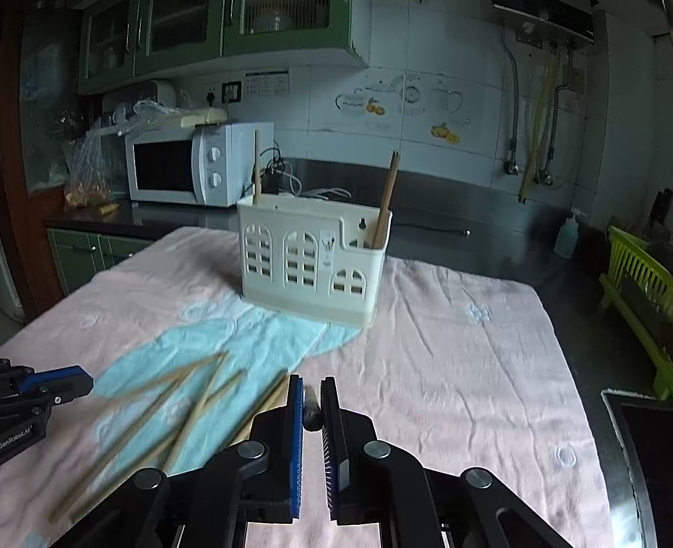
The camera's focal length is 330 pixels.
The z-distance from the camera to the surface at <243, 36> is 72 cm.
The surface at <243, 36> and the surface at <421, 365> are 91 cm apart.
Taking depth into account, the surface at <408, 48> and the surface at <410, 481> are 119 cm apart.
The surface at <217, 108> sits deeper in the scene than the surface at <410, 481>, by 98 cm.
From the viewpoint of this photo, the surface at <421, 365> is 37 cm away.
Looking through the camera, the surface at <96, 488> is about 18 cm away.
